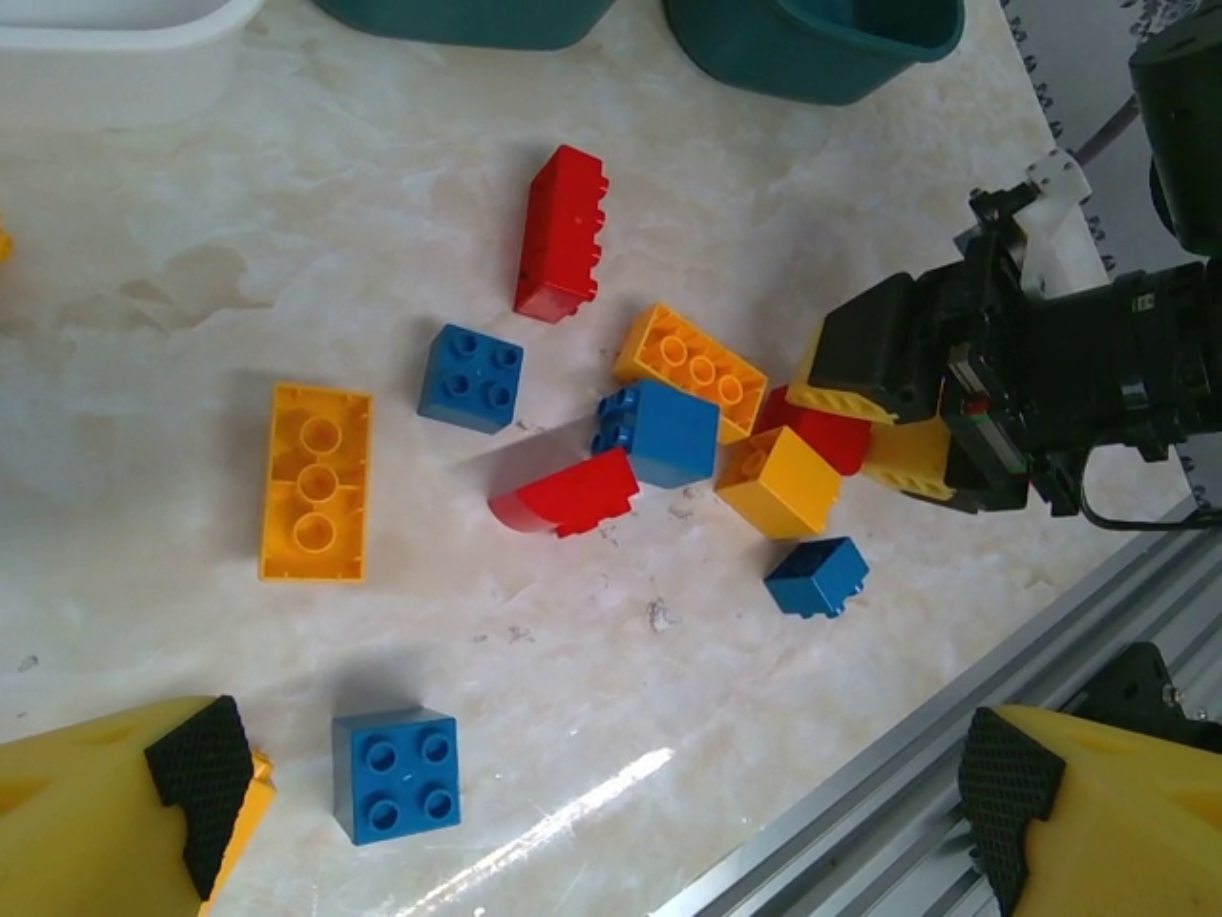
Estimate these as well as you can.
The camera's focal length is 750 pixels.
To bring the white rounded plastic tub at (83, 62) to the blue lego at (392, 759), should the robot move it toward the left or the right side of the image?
right

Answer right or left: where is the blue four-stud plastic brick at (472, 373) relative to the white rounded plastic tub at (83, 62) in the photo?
right

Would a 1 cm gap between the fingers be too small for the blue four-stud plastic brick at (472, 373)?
yes

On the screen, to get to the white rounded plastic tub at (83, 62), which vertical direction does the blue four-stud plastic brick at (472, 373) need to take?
up

